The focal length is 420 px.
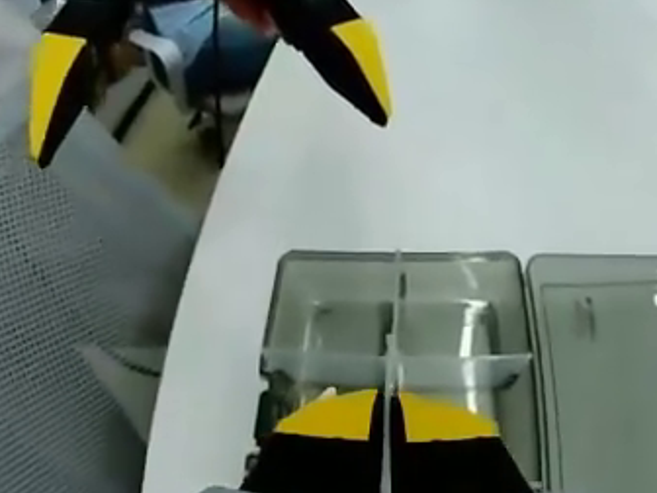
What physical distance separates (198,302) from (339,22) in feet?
0.59

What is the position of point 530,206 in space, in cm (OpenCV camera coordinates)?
(13.1, -2.5, 24.5)

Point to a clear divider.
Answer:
[392, 315]

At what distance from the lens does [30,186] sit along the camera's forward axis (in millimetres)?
189

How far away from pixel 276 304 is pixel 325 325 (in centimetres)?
4.8

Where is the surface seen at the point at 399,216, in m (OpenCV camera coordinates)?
(0.045, -0.019, 0.259)

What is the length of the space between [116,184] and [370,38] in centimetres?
17.7

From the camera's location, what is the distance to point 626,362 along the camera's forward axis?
157mm

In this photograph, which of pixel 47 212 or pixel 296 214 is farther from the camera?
pixel 296 214

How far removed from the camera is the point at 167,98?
1.73 m

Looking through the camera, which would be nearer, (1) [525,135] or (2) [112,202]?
(2) [112,202]

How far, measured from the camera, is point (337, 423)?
0.301 feet

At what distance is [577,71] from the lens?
31.7 centimetres

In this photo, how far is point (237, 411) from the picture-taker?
20.6cm

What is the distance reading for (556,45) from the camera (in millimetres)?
345

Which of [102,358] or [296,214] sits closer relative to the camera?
[102,358]

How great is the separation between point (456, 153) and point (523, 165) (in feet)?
0.16

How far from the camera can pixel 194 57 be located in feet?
2.83
